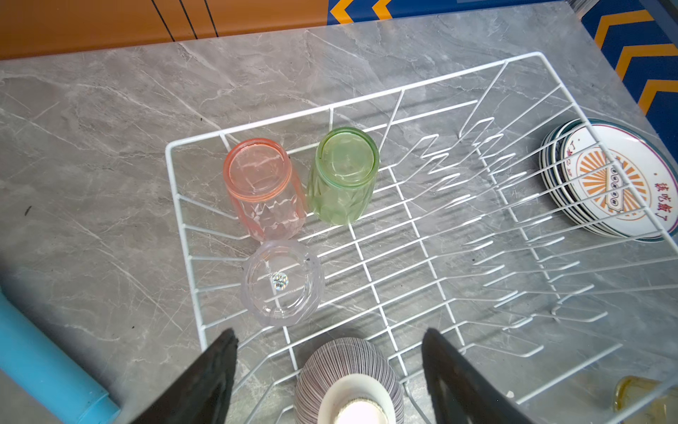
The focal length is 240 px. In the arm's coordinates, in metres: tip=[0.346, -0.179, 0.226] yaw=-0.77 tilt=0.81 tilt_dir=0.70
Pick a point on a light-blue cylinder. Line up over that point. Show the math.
Light-blue cylinder: pixel (53, 384)
Spot straight below the gripper: (310, 312)
Offset right in the image ≈ -0.245 m
Offset up in the image ≈ -0.055 m
Image right, in the arm's axes = (cos(yaw), sin(yaw)) = (cos(-0.77), sin(-0.77)) = (0.718, -0.696)
Image up, in the arm's axes = (-sin(yaw), cos(yaw)) = (0.696, 0.718)
Move = offset right * image right + offset up * image up = -0.245 * (0.718, -0.696) + (-0.055) * (0.696, 0.718) = (-0.214, 0.131) m
Target = tip + move = (0.346, -0.179) + (-0.214, 0.131) = (0.132, -0.048) m
Length of the move = sqrt((-0.214)^2 + 0.131^2) = 0.251 m
Lined up already (within 0.02 m)? 0.251 >= 0.02, so no
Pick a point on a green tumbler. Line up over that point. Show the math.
Green tumbler: pixel (344, 170)
Spot straight below the gripper: (310, 312)
Offset right in the image ≈ 0.027 m
Offset up in the image ≈ 0.123 m
Image right, in the arm's axes = (cos(yaw), sin(yaw)) = (cos(-0.77), sin(-0.77)) = (0.718, -0.696)
Image up, in the arm's axes = (-sin(yaw), cos(yaw)) = (0.696, 0.718)
Move = offset right * image right + offset up * image up = 0.027 * (0.718, -0.696) + 0.123 * (0.696, 0.718) = (0.105, 0.070) m
Target = tip + move = (0.346, -0.179) + (0.105, 0.070) = (0.451, -0.109) m
Length of the move = sqrt(0.105^2 + 0.070^2) = 0.126 m
Lined up already (within 0.02 m)? 0.126 >= 0.02, so no
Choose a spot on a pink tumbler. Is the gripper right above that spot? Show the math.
Pink tumbler: pixel (260, 174)
Spot straight below the gripper: (310, 312)
Offset right in the image ≈ -0.052 m
Offset up in the image ≈ 0.117 m
Image right, in the arm's axes = (cos(yaw), sin(yaw)) = (cos(-0.77), sin(-0.77)) = (0.718, -0.696)
Image up, in the arm's axes = (-sin(yaw), cos(yaw)) = (0.696, 0.718)
Move = offset right * image right + offset up * image up = -0.052 * (0.718, -0.696) + 0.117 * (0.696, 0.718) = (0.044, 0.120) m
Target = tip + move = (0.346, -0.179) + (0.044, 0.120) = (0.390, -0.059) m
Length of the move = sqrt(0.044^2 + 0.120^2) = 0.128 m
Lined up (within 0.02 m)? 0.128 >= 0.02, so no
